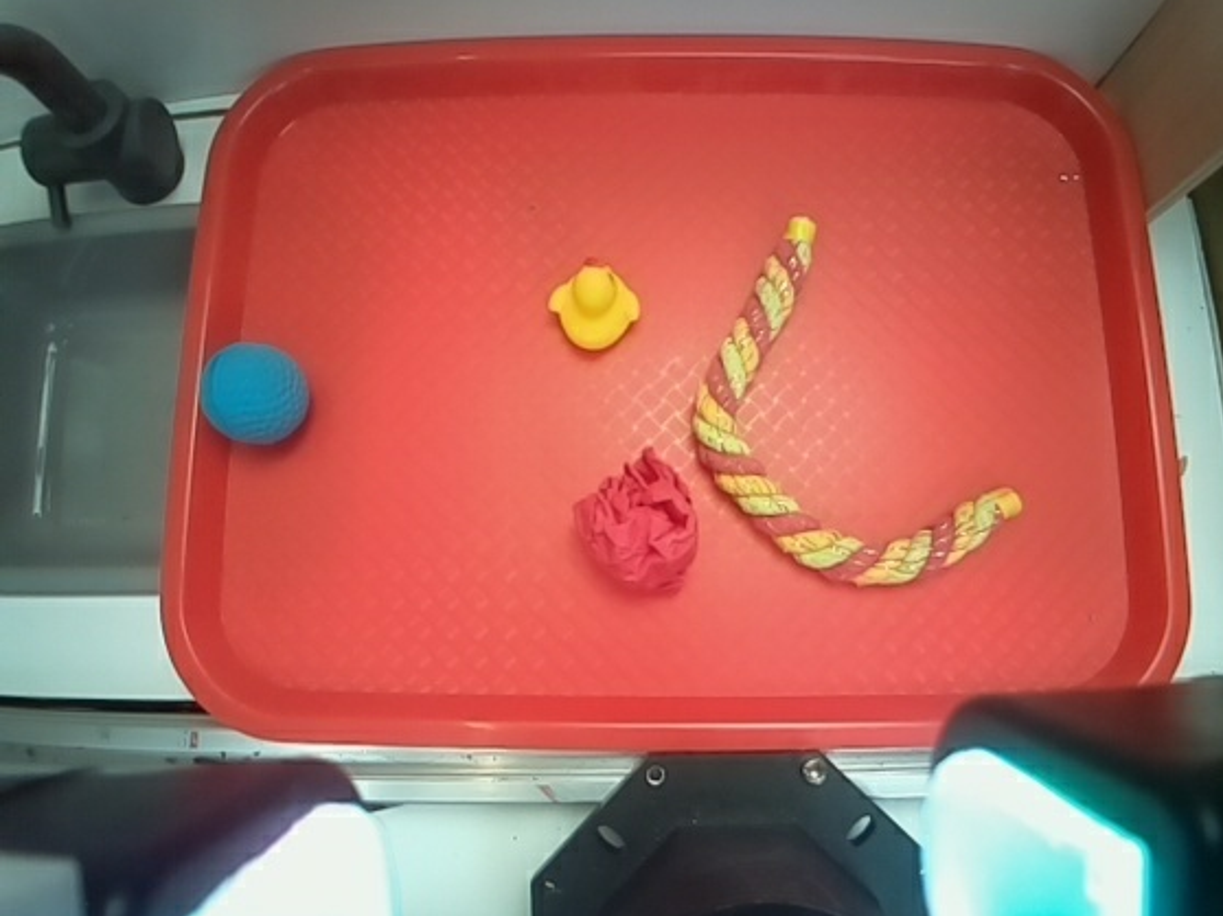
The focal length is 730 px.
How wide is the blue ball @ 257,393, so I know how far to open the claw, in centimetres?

Best guess: 3.9 centimetres.

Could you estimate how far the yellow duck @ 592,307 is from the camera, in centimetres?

I'd say 28.4 centimetres.

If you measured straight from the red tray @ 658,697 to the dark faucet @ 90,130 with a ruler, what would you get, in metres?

About 0.339 metres apart.

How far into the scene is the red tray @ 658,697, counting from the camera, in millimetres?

Roughly 280 millimetres.

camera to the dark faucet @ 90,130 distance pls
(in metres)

0.282 metres.

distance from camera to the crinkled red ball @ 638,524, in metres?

Approximately 0.258 metres.

